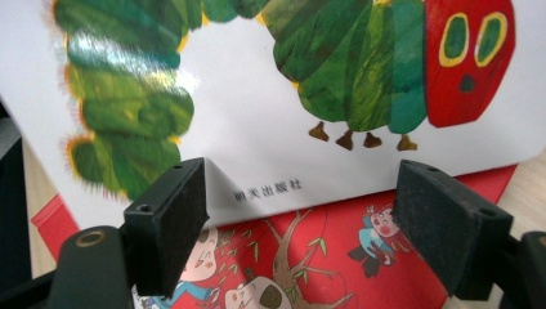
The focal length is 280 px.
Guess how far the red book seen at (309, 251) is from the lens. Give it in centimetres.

around 10.5 centimetres

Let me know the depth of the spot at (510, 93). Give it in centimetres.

around 8.9 centimetres

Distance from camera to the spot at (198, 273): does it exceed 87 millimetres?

yes

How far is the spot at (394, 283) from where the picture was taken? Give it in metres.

around 0.093 metres

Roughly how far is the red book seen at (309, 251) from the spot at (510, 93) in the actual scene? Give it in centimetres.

around 8.5 centimetres

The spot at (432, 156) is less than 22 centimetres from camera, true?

yes

